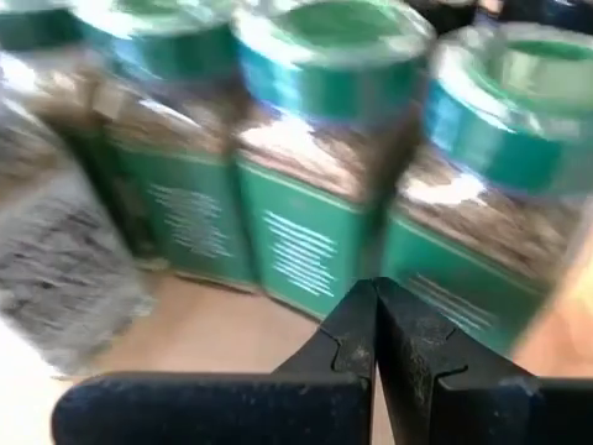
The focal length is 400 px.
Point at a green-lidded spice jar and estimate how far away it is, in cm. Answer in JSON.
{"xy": [550, 106], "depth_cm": 6.9}
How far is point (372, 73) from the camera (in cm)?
7.7
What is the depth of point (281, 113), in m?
0.091
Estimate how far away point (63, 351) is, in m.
0.131
